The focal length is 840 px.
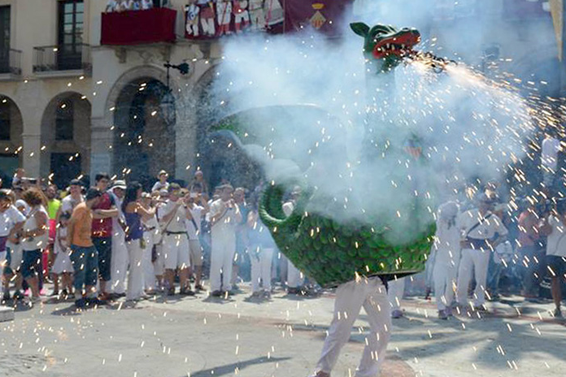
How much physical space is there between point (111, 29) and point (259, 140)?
1760 centimetres

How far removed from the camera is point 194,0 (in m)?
21.7

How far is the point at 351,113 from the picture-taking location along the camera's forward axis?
6299 mm

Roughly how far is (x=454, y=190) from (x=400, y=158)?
20.6 ft

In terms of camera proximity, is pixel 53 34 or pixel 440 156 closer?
pixel 440 156

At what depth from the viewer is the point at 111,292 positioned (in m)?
11.8

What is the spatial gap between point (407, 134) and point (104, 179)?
6482 millimetres

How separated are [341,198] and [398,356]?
245cm

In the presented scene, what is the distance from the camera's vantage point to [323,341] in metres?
8.43

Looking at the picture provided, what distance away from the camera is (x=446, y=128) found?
1654 cm

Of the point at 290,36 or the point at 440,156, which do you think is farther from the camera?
the point at 290,36

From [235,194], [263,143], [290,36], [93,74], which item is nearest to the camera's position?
[263,143]

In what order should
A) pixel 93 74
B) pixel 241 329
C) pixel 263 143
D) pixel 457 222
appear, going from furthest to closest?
1. pixel 93 74
2. pixel 457 222
3. pixel 241 329
4. pixel 263 143

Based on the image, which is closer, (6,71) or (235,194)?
(235,194)

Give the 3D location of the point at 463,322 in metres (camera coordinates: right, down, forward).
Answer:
(2.14, 1.59, 10.02)

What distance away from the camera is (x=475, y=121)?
1661 centimetres

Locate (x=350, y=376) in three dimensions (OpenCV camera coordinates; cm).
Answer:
(55, 152, 685)

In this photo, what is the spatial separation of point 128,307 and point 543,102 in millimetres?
9460

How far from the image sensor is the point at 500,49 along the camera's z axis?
17552 mm

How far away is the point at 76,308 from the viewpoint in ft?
35.6

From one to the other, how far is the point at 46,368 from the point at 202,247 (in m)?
6.68

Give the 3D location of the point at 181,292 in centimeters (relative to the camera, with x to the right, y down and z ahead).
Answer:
(-150, 155, 1262)

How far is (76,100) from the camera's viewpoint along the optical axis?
2682cm
